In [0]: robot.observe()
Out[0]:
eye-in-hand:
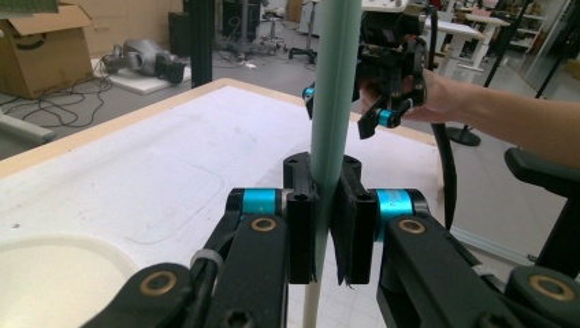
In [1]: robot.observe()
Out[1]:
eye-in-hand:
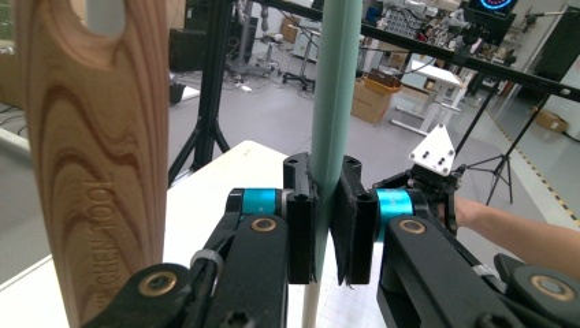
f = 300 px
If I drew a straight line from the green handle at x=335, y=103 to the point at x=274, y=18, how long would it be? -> 4.48 meters
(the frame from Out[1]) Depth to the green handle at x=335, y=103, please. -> 0.08 meters
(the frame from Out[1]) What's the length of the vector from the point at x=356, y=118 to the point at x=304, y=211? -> 3.38 meters
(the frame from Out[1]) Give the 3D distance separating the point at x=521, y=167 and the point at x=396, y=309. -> 4.10 meters
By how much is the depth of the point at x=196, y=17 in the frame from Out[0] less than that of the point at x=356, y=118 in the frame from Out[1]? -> 1.97 meters
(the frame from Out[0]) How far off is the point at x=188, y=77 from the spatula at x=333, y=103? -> 2.74 meters
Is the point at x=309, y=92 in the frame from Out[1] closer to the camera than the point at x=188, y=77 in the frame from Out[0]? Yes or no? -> no
